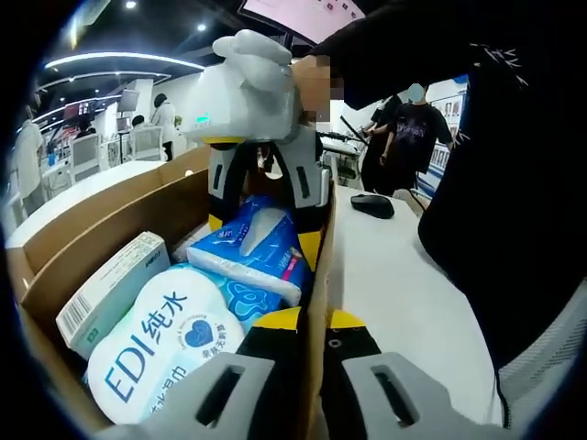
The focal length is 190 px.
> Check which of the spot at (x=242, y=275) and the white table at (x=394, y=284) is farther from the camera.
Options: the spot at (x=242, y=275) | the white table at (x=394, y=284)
the white table at (x=394, y=284)
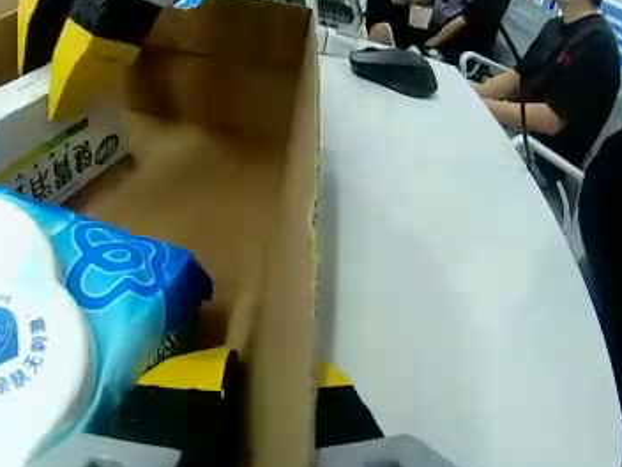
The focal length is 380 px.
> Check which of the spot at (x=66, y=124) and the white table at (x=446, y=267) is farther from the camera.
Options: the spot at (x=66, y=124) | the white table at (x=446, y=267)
the white table at (x=446, y=267)
